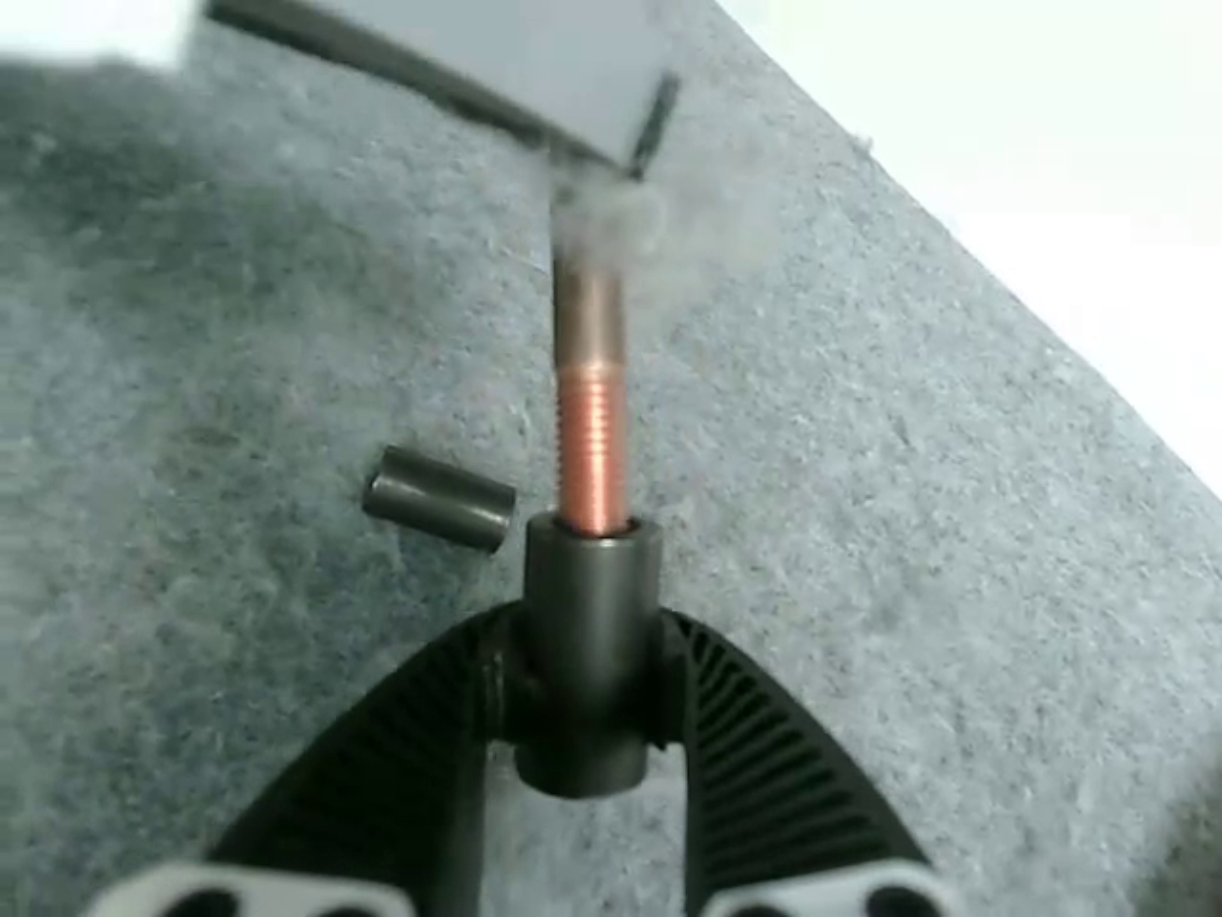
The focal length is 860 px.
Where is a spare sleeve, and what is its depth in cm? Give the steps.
Position in the image: (442, 497)
Edges: (370, 476), (510, 522)
Apparent span = √((510 - 370)² + (522 - 476)²) = 147 px
Actual span ≈ 3.4 cm
Distance from the camera = focal length · actual span / apparent span = 860 · 3.4 / 147 = 19.9 cm
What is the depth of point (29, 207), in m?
0.214
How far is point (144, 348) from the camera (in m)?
0.205
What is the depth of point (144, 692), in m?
0.164
